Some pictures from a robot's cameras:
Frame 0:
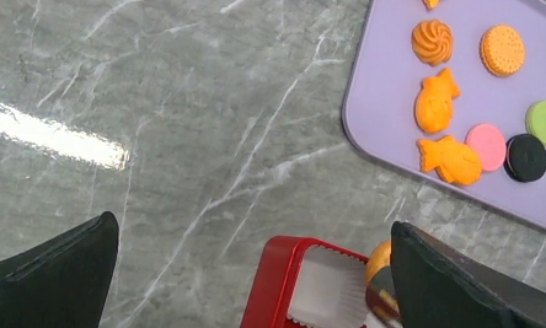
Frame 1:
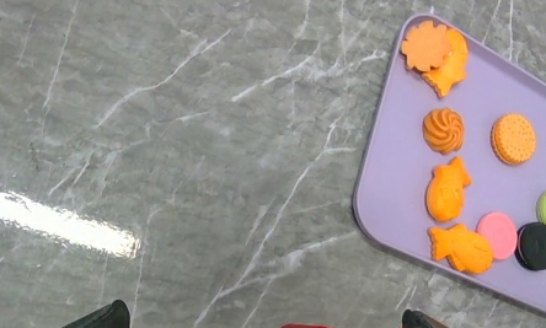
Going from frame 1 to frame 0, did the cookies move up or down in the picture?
up

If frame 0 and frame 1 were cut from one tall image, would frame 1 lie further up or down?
up

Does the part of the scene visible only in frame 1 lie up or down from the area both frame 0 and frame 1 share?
up

